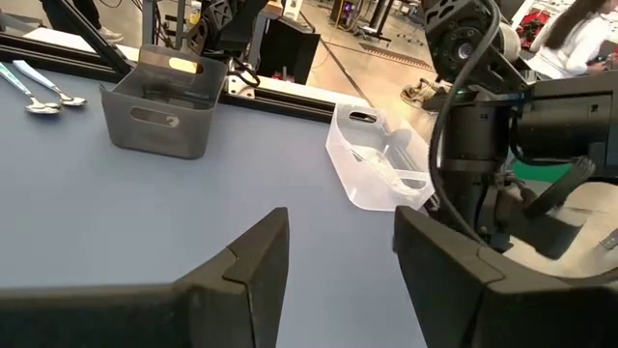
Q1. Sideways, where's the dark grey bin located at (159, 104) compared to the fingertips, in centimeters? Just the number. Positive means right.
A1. -18.7

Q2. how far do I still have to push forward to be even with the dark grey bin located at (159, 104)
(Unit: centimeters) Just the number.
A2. 28.0

